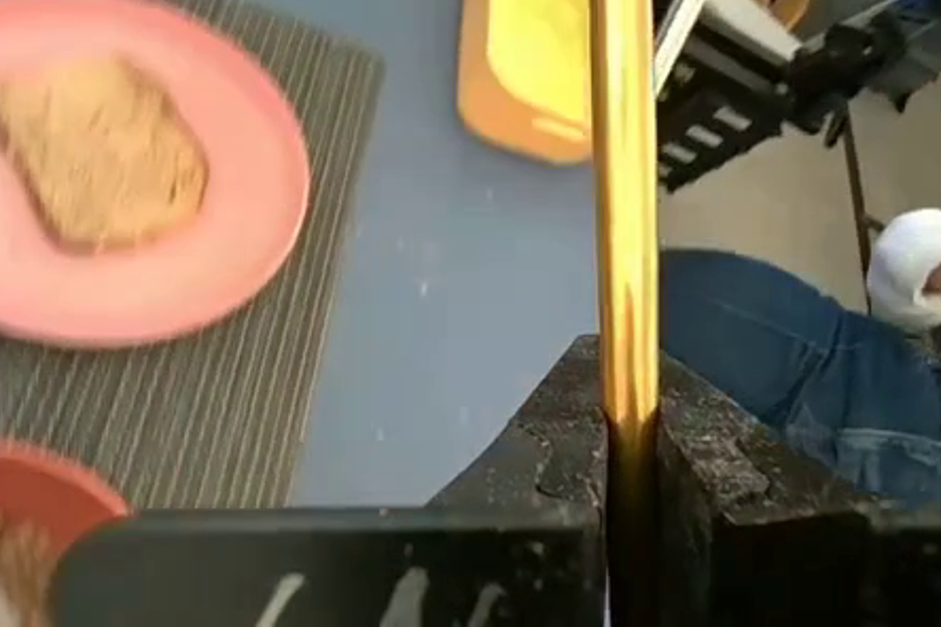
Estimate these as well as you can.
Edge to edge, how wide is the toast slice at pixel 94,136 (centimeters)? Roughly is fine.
8 centimeters
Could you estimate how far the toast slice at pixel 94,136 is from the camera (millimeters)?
358 millimeters
